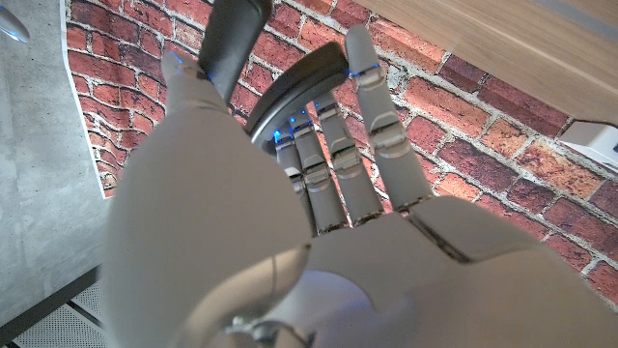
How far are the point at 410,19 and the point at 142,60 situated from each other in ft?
2.689

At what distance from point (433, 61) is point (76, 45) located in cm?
102.4

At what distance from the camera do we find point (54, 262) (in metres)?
1.015

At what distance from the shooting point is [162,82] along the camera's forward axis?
0.744 meters

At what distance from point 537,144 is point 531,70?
8.17 inches

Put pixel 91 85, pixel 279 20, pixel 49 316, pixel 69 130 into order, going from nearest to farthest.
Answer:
pixel 279 20 < pixel 91 85 < pixel 69 130 < pixel 49 316

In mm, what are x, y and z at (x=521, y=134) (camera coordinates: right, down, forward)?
(491, -93, 484)

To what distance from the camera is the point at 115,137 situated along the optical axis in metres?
0.806

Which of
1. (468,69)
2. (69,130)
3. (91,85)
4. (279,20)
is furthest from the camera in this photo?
(69,130)

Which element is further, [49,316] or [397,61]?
[49,316]

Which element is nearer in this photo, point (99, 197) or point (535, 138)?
point (535, 138)

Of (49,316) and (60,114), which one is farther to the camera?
(49,316)

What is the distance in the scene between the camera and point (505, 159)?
1.661 feet

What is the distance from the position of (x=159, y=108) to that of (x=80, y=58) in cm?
24.1

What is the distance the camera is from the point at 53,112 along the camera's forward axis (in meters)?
0.760

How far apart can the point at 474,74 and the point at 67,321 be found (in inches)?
72.25

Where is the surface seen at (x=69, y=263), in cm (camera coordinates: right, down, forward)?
(-118.0, 38.6, 107.9)

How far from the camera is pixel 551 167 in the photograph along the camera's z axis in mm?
499

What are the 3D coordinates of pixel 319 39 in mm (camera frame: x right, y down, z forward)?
(37, -317, 527)

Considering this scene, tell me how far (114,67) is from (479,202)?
3.865ft

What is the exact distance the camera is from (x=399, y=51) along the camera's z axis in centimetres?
49.4

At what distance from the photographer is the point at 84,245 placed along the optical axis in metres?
1.106

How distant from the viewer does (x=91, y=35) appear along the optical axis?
26.57 inches
